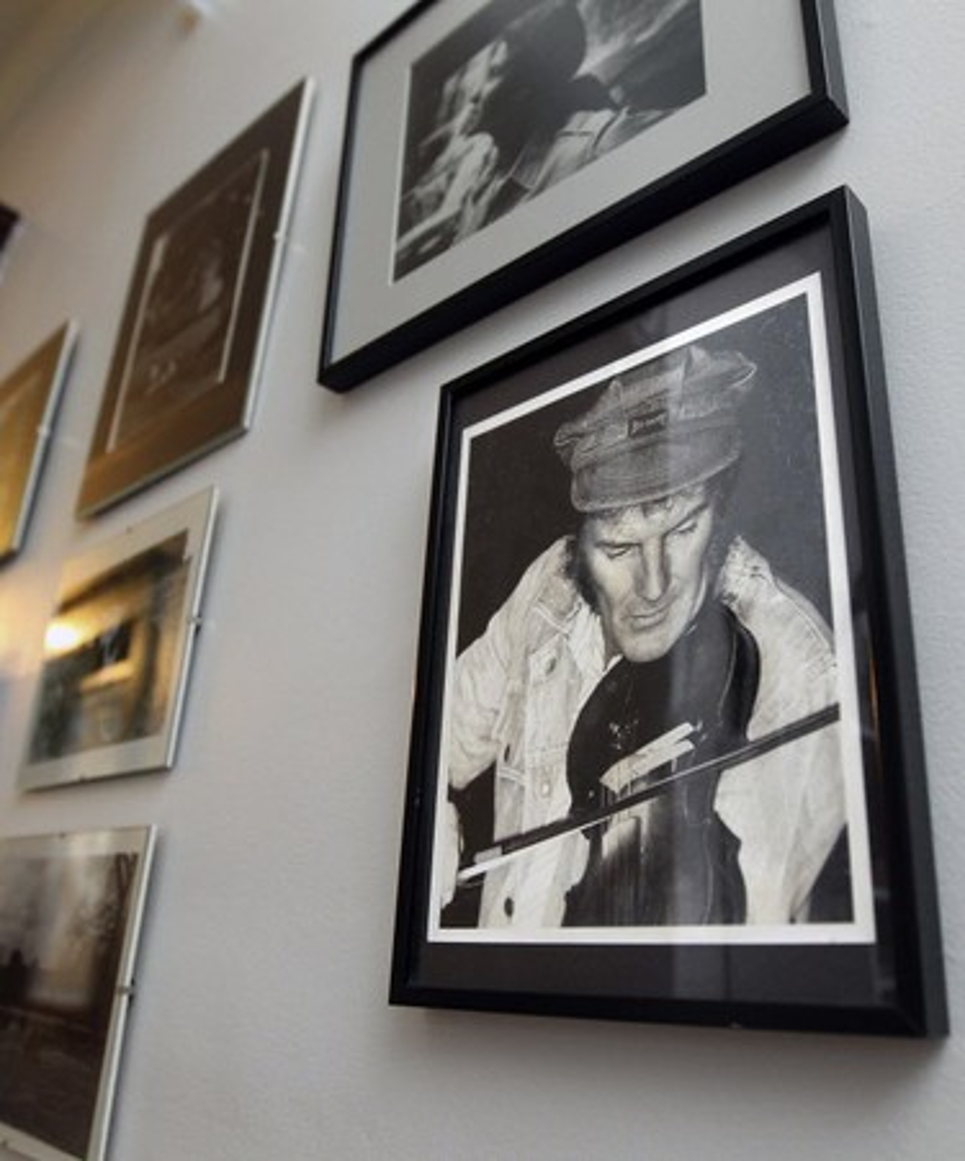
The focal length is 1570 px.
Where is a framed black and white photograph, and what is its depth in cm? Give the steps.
Location: (678, 662)
Edges: (647, 1018), (716, 253)
Size in the image = sqrt((716 - 647)^2 + (1018 - 253)^2) = 768 px
Real size: about 47.0 cm
Depth = focal length * real size / size in the image = 1570 * 47.0 / 768 = 96.1 cm
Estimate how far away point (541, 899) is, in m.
0.971
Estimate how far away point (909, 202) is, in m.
0.973
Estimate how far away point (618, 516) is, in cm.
103.1
